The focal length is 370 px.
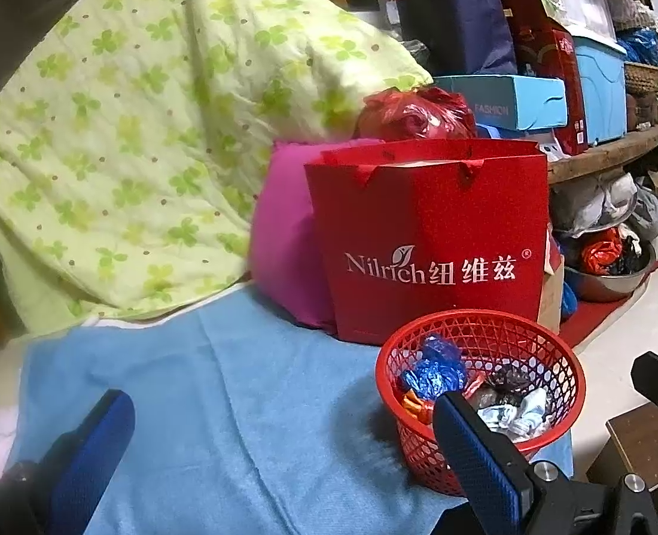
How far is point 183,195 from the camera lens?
43.54 inches

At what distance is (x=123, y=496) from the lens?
1.322 ft

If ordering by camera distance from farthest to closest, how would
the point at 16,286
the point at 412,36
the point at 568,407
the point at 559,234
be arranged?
the point at 559,234 > the point at 16,286 > the point at 412,36 > the point at 568,407

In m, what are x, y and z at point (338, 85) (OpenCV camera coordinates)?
(0.032, -0.400, 0.738)

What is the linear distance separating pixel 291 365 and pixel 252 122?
0.64 meters

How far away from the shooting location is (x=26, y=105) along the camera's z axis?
2.702ft

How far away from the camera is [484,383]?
1.319 feet

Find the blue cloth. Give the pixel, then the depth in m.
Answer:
(222,418), 0.532 m

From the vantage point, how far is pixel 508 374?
1.303ft

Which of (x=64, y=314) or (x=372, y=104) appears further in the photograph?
(x=64, y=314)

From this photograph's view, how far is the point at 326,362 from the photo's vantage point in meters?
0.62

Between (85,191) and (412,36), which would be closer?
(412,36)

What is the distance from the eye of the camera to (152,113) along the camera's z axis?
100.9 centimetres

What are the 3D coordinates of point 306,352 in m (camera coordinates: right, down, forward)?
(-0.039, 0.155, 0.655)

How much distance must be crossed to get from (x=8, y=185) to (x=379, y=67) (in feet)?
3.81

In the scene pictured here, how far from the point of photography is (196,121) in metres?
1.06

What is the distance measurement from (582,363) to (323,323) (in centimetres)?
94.9

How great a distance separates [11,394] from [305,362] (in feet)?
2.52
